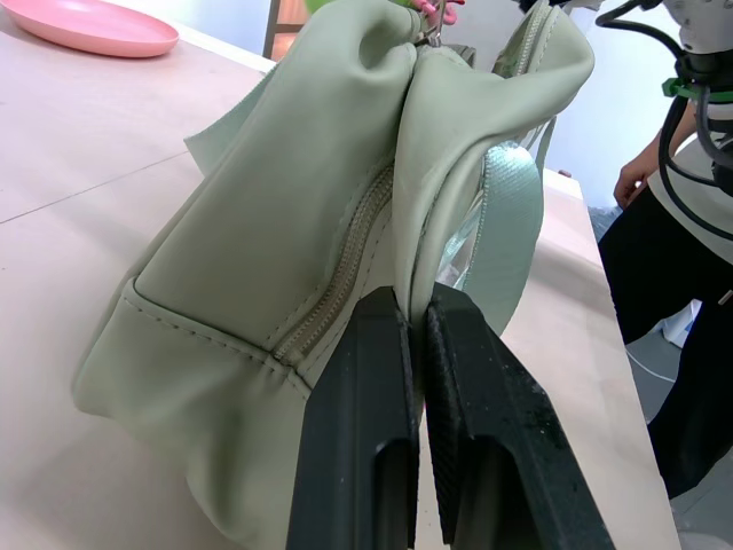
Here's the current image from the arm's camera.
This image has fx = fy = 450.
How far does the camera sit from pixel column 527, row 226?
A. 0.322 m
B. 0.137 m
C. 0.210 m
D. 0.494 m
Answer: B
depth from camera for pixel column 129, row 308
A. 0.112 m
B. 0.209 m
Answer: A
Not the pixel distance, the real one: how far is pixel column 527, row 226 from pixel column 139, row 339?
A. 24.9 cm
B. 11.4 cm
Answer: B
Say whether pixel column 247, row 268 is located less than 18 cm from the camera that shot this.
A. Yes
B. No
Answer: A
